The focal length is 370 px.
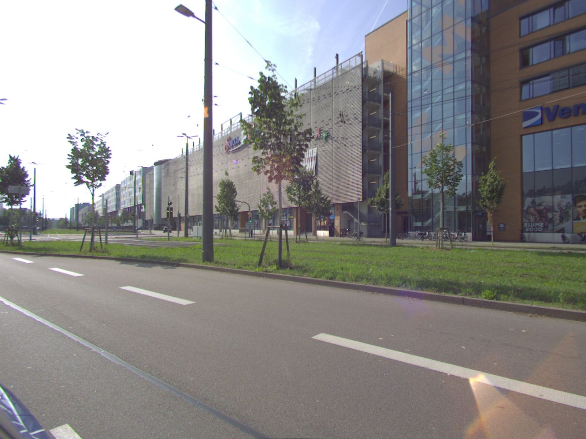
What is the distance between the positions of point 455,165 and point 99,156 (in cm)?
1890

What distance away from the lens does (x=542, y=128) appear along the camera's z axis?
34.5 metres

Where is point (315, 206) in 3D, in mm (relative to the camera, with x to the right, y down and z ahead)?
(2659, -1485, 42007)

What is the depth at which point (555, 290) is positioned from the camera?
6.99 metres

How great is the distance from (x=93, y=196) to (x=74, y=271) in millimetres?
7654

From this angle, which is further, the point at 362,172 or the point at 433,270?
the point at 362,172

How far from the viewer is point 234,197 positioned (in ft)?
121

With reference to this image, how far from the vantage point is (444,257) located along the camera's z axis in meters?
16.7

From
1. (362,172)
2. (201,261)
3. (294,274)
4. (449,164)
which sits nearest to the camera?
(294,274)

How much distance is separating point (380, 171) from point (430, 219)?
410 inches

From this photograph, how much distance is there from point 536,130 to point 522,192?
5.91 meters

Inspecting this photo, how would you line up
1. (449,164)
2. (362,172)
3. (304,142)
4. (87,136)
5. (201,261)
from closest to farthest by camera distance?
(304,142) < (201,261) < (87,136) < (449,164) < (362,172)

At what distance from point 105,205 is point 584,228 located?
40234 millimetres

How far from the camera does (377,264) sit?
45.4 feet

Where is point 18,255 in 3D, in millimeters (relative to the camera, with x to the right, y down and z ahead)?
(-14057, 1807, 18912)

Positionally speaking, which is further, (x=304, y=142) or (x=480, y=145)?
(x=480, y=145)

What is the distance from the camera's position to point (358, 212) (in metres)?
49.7

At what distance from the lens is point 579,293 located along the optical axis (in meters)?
6.94

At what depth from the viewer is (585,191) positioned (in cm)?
3207

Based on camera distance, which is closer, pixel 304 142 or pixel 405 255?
pixel 304 142

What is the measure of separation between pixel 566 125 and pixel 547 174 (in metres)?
4.53

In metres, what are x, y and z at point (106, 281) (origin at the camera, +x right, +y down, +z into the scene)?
(-4.93, 1.59, 9.76)

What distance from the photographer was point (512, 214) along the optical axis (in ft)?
120
